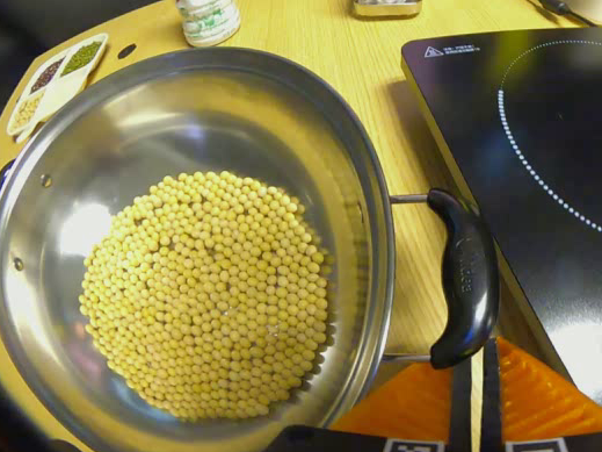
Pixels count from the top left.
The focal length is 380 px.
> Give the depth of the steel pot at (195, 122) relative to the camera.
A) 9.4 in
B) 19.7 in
A) 9.4 in
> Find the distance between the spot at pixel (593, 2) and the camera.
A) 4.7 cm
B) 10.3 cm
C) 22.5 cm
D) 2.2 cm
C) 22.5 cm
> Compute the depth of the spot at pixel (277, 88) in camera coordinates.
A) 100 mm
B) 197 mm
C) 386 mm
B) 197 mm
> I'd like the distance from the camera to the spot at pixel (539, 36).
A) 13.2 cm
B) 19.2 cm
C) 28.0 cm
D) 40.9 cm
B) 19.2 cm
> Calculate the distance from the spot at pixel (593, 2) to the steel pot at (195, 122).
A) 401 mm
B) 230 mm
A) 401 mm
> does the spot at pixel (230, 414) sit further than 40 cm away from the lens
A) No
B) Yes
A) No
